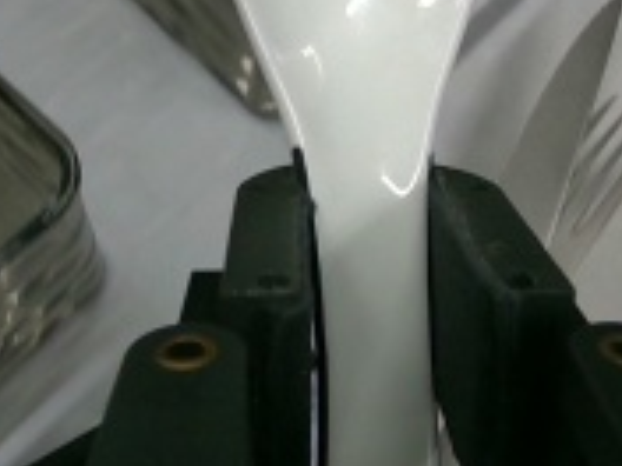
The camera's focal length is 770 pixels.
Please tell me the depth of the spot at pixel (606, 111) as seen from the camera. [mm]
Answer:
243mm.
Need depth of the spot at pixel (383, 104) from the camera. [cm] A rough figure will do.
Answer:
8cm.
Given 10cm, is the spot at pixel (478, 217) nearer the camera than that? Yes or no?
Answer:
Yes.
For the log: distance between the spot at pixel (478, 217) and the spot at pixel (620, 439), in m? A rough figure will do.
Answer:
0.03m.
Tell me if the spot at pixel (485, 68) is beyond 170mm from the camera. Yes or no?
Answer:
Yes.
